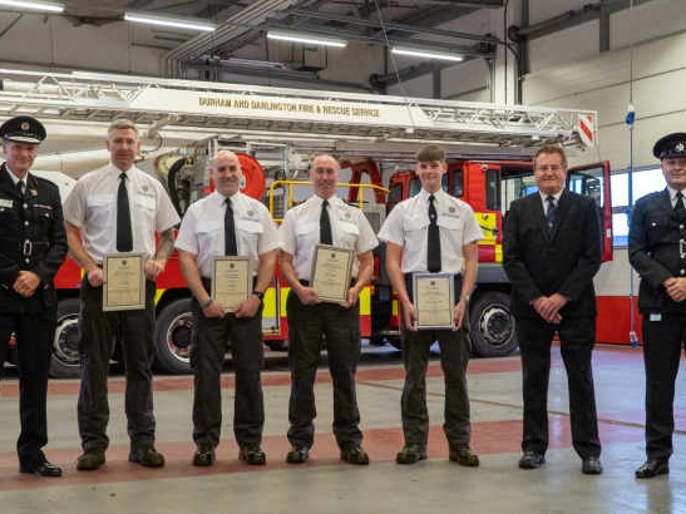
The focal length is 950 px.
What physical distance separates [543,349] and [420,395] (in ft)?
2.70

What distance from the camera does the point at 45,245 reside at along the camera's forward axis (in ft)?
18.2

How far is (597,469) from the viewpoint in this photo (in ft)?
18.6

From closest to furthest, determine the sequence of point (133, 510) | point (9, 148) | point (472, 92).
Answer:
point (133, 510) → point (9, 148) → point (472, 92)

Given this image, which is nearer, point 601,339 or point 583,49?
point 601,339

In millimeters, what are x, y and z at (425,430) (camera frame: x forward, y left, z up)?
(6078, -529, -1111)

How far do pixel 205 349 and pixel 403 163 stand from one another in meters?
8.90

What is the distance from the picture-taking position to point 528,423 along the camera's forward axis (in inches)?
233

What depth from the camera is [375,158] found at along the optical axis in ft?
46.7

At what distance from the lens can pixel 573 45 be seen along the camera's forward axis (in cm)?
2069

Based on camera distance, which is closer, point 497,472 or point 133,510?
point 133,510

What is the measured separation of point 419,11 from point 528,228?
19.9 m

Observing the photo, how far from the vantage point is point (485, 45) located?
23.2 metres

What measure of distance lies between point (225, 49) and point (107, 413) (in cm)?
2015

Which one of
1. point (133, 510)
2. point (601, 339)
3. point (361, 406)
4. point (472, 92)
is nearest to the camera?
point (133, 510)

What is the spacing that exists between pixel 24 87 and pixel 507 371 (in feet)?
23.0

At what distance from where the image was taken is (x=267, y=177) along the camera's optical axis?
13.5m

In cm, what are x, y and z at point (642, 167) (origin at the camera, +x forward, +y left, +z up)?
(1887, -593, 177)

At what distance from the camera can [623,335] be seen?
55.3 ft

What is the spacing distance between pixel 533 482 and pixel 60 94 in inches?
332

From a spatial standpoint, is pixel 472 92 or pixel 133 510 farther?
pixel 472 92

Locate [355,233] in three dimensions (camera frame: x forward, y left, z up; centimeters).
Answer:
(622, -8, 15)

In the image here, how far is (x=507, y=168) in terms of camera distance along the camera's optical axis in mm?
13406
